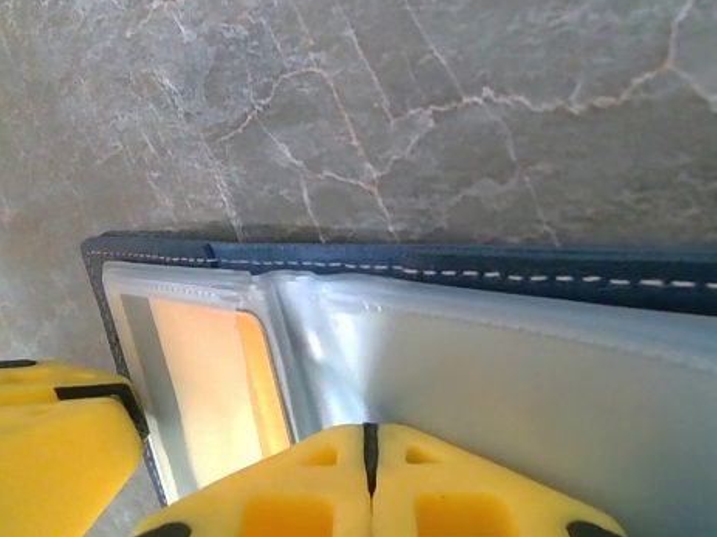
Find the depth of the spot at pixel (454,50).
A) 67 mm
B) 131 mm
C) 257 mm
A) 67 mm
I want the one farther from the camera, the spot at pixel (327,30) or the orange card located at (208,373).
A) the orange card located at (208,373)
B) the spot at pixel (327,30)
A) the orange card located at (208,373)
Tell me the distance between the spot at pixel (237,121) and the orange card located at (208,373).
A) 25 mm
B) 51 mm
B) 51 mm
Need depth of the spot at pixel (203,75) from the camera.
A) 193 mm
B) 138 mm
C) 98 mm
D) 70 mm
C) 98 mm
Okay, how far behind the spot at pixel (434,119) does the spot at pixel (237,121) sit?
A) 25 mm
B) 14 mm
A) 25 mm
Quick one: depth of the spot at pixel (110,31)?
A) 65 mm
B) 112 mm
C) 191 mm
B) 112 mm
